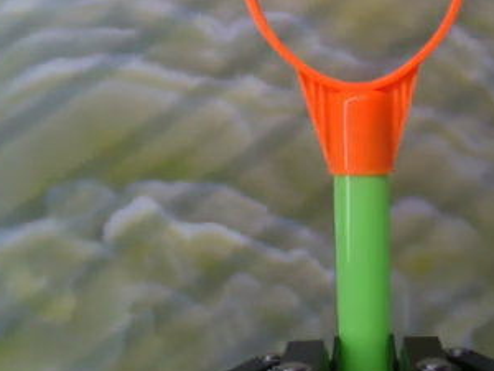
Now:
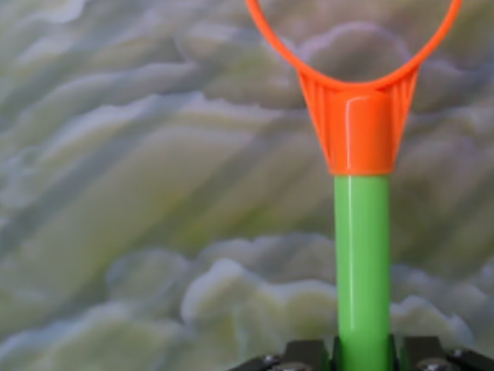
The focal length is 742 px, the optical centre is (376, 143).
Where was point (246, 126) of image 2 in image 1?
[176, 87]
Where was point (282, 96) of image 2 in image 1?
[209, 65]
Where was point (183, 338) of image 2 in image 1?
[103, 256]
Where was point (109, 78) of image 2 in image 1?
[68, 35]
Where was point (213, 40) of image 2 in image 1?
[157, 13]
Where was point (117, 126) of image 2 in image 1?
[69, 75]
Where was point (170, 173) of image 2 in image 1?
[107, 120]
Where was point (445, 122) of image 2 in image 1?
hidden
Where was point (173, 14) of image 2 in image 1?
out of view
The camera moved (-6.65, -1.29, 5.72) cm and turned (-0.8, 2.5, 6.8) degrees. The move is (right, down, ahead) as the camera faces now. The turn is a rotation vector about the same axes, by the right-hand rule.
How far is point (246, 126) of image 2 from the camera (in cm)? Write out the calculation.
Match in image 1: (176, 87)
Lens distortion: small
Without the rotation = (176, 87) rotated by (0.8, -2.5, -6.8) degrees = (135, 102)
Disparity in x = 135 - 246 = -111 px
Pixels from centre = 135 - 376 = -241 px
Depth = (focal length * move right - pixels from centre * move ahead) / disparity = (742 * (-6.65) - (-241) * 5.72) / (-111) = (-4934.3 - (-1378.52)) / (-111) = -3555.78 / (-111) = 32.0 cm
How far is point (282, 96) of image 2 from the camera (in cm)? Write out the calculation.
Match in image 1: (209, 65)
Lens distortion: small
Without the rotation = (209, 65) rotated by (0.8, -2.5, -6.8) degrees = (166, 76)
Disparity in x = 166 - 282 = -116 px
Pixels from centre = 166 - 376 = -210 px
Depth = (focal length * move right - pixels from centre * move ahead) / disparity = (742 * (-6.65) - (-210) * 5.72) / (-116) = (-4934.3 - (-1201.2)) / (-116) = -3733.1 / (-116) = 32.2 cm
